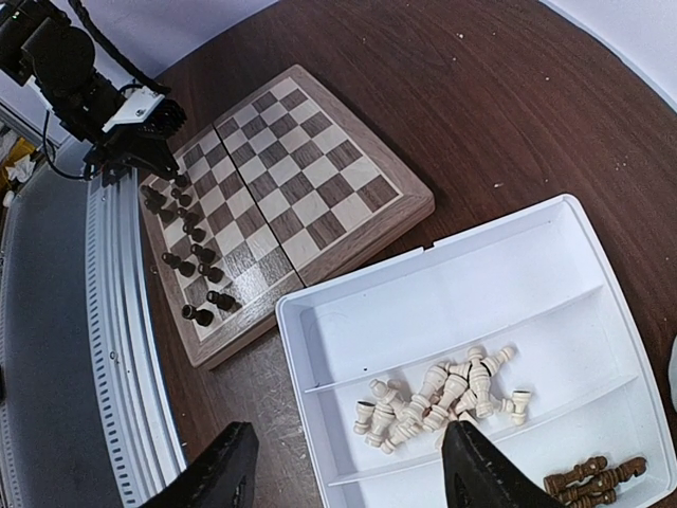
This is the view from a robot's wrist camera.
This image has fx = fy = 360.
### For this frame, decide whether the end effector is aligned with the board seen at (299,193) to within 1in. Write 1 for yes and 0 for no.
0

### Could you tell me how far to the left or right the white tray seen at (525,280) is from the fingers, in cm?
15.6cm to the right

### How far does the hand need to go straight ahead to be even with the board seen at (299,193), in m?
0.290m

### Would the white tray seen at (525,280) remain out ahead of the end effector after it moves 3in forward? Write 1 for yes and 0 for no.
1

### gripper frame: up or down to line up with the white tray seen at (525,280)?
down

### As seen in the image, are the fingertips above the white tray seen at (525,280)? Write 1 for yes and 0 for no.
0

